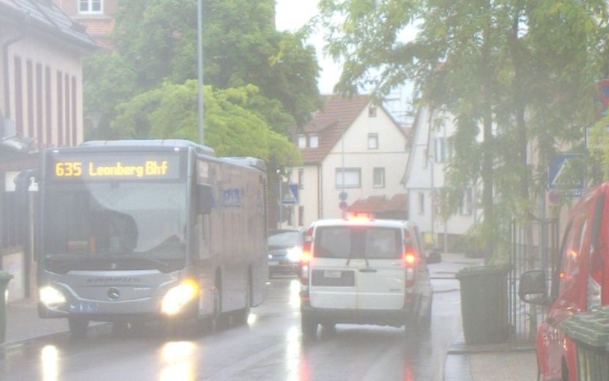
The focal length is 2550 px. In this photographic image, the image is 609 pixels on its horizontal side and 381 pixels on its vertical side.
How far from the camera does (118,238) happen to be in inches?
1556

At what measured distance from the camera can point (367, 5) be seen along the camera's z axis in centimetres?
3464

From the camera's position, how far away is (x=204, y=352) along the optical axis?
32.9 m

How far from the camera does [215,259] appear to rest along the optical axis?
39.2 m

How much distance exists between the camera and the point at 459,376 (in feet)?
113

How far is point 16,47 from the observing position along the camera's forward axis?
5495cm

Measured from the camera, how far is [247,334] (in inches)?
1549

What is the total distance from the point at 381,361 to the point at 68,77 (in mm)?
26015

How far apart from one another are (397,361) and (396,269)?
1.39 metres

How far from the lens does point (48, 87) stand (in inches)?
2323

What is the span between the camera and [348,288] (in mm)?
39278

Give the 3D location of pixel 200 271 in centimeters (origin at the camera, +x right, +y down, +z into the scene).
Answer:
(-160, 122, 3910)

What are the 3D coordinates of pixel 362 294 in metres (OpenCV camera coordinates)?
(0.89, 1.57, 39.24)

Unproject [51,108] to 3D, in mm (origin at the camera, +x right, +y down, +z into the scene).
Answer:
(-5945, -1913, 59804)
